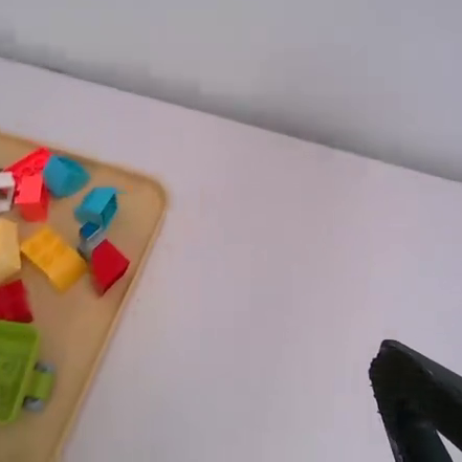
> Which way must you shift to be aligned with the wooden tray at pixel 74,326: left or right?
Left.
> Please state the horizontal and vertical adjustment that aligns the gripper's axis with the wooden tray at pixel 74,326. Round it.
8 cm to the left, 16 cm down.
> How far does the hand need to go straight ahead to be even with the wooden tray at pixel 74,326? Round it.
~20 cm.
